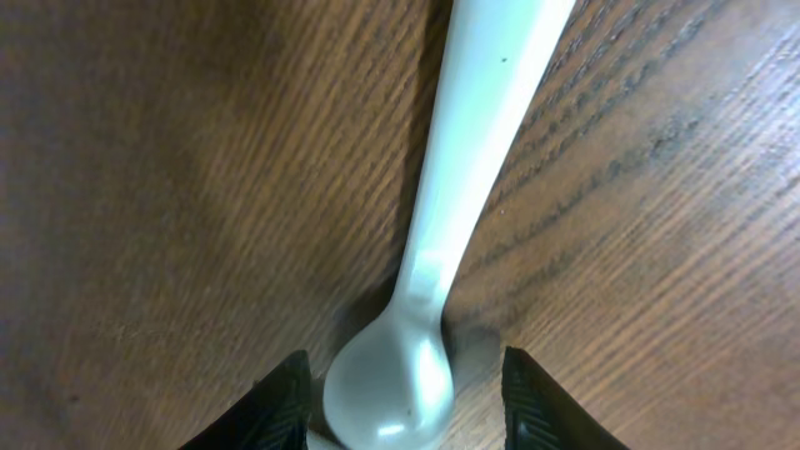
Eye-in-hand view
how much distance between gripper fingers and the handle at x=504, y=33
7.5 centimetres
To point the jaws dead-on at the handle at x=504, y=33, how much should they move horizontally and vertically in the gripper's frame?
2.0 centimetres to the right, then 7.2 centimetres up
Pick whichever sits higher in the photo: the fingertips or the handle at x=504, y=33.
the handle at x=504, y=33
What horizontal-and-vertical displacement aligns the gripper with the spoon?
0.2 centimetres to the left, then 1.2 centimetres down
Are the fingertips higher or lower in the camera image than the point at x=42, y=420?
higher
